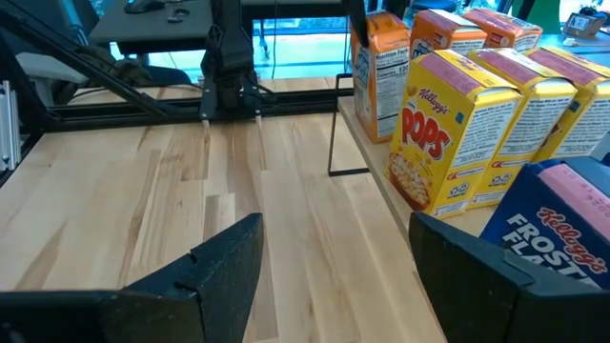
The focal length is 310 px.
Query: With depth held fixed, what translation aligns the gripper with the yellow box at 460,100? Answer in millimeters.
Result: To aim the arm at the yellow box at 460,100, jog it 87 millimetres to the right and 29 millimetres up.
Query: How much further along its pointing direction must the tool tip go to reach the level of the yellow box at 460,100? Answer in millimeters.
Result: Along the tool axis, the yellow box at 460,100 sits beyond the tool tip by 110 millimetres.
Query: Is the orange box at 443,31 right of the gripper or left of it?
Result: Compared with the jaws, the orange box at 443,31 is off to the right.
Query: Is the orange box at 443,31 beyond where the jaws end up after a 400 millimetres advance along their pointing direction? Write 1 for yes and 0 for no.
Result: 0
Query: how far up or down should you move the gripper, in its own frame, to line up on the orange box at 443,31? Answer in millimeters.
Result: The gripper's vertical error to the orange box at 443,31, expressed in its own frame, is 78 millimetres up.
